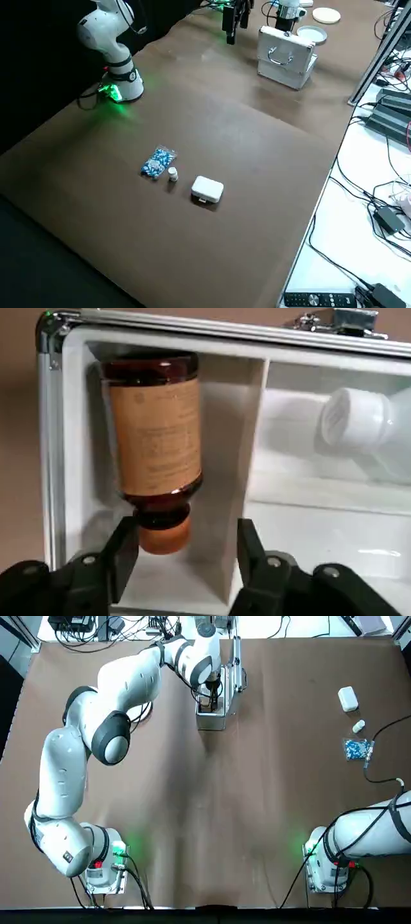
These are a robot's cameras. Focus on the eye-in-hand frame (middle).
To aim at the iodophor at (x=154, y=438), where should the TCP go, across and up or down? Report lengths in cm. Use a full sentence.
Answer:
Pointing the fingers straight at the iodophor at (x=154, y=438) calls for a shift of 1.1 cm left and 5.1 cm up.
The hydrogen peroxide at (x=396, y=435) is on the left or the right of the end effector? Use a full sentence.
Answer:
In this image, the hydrogen peroxide at (x=396, y=435) sits on the gripper's right.
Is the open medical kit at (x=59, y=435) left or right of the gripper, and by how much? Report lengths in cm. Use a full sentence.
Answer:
With respect to the gripper tips, the lateral displacement of the open medical kit at (x=59, y=435) is 5.5 cm left.
